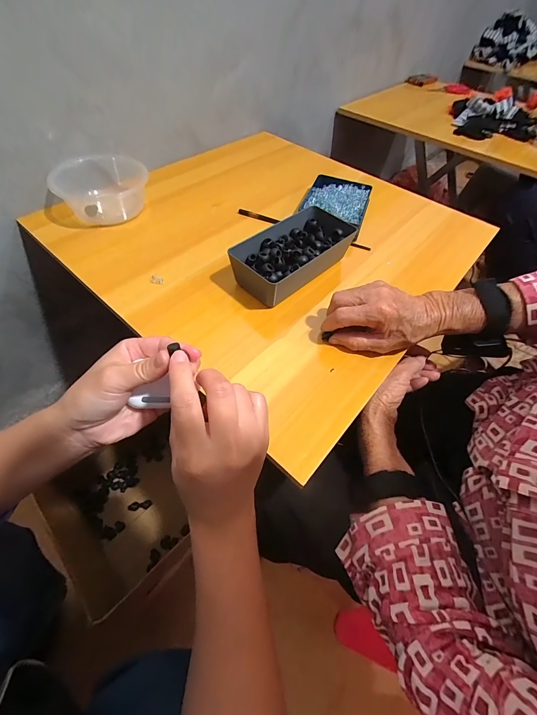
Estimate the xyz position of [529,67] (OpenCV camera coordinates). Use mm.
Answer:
(1324, -1481, 1447)

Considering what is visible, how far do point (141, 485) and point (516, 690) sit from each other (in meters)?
0.710

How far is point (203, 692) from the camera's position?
231 mm

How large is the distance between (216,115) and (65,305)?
56.8cm

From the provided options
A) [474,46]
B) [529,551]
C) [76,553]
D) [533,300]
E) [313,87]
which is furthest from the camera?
[474,46]

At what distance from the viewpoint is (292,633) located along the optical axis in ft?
2.124

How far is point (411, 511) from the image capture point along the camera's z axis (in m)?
0.299

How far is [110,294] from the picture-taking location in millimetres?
411

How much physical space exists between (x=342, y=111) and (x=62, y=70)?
31.82 inches

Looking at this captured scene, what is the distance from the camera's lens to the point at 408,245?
0.521 m

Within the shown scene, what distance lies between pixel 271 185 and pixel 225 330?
39.4cm

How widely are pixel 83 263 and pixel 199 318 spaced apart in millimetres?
199

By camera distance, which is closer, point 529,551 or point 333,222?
point 529,551

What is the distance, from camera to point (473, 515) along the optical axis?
32.8 cm

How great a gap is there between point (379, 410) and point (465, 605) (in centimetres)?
17.5

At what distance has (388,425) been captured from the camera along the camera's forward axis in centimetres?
36.7

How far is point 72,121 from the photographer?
1.534 feet

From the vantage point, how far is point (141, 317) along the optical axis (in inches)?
15.23

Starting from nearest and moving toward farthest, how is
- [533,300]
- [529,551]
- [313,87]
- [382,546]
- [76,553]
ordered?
1. [529,551]
2. [382,546]
3. [533,300]
4. [76,553]
5. [313,87]

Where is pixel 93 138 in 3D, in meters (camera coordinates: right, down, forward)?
(-0.300, -0.379, 0.503)

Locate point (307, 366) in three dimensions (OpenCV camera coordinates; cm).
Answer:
(4.7, 0.8, 36.4)

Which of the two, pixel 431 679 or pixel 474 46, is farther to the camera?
pixel 474 46

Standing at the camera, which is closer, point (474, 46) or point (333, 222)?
point (333, 222)
